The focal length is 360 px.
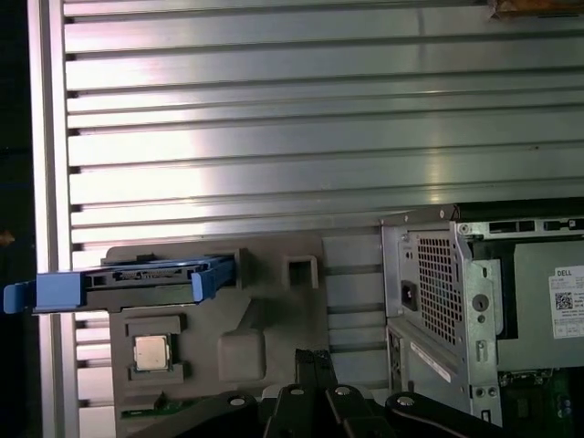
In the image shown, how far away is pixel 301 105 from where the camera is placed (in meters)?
0.377

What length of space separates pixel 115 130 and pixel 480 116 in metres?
0.384

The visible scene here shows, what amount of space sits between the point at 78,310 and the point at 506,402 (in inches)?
15.22

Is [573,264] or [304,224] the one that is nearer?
[573,264]

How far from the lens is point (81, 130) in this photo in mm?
374

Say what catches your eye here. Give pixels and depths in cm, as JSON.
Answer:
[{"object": "chip", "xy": [151, 351], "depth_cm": 34.7}, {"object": "square code", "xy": [566, 301], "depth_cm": 21.5}]

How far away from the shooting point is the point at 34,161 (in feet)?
1.208

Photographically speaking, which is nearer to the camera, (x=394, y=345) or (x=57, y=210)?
(x=394, y=345)

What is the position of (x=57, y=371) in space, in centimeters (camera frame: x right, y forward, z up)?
(-23.9, 36.5, -15.2)

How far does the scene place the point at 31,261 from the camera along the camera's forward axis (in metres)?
1.178

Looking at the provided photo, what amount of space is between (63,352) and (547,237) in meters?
0.432

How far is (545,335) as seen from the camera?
214 millimetres

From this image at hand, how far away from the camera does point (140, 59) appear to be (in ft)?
1.231

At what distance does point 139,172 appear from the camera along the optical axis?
14.65 inches

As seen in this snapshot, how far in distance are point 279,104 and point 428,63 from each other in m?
0.164

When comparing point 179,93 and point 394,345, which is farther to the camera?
point 179,93

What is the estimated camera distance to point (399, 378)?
326 mm

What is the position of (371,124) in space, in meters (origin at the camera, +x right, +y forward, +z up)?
(0.083, 0.377, 0.103)
